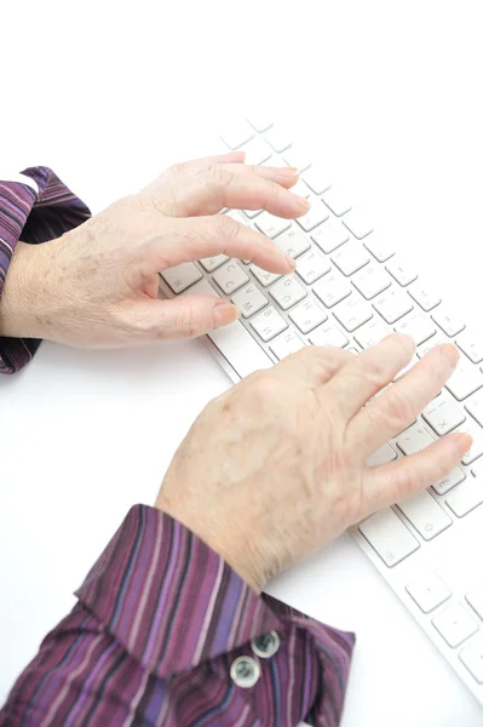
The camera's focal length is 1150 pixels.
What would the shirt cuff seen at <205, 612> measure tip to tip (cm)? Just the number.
11.5
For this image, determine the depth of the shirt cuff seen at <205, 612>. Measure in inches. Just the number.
18.7
